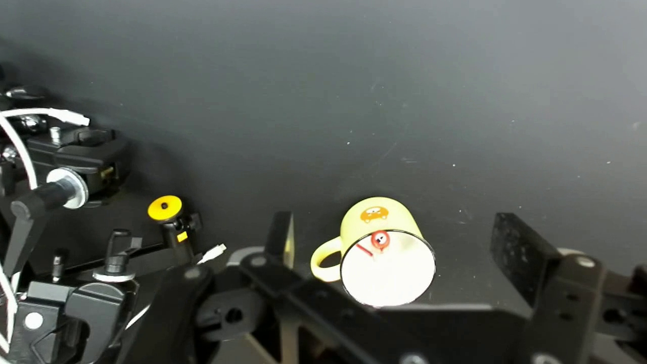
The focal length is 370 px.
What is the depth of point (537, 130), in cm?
39.7
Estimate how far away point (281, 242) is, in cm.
12.9
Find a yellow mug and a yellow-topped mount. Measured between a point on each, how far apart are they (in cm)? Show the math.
Yellow mug: pixel (385, 276), depth ≈ 36.6 cm
Yellow-topped mount: pixel (165, 208), depth ≈ 38.6 cm
Difference across the image ≈ 23.6 cm
Depth difference = 38.6 − 36.6 = 2.0 cm
Straight-line distance = √(difference across the image² + depth difference²) = √(23.6² + 2.0²) = 23.7 cm
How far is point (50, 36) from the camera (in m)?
0.354
